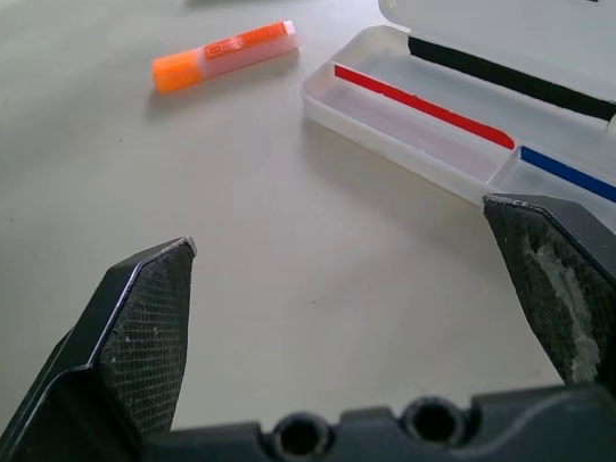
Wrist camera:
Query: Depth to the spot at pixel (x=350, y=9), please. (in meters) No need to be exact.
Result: The spot at pixel (x=350, y=9) sits about 0.36 meters away.
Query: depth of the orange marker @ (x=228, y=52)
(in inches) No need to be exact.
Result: Estimated at 13 inches.
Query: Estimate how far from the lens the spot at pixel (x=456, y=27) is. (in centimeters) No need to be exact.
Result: About 27 centimeters from the camera.
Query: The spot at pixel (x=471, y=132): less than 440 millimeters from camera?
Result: Yep.
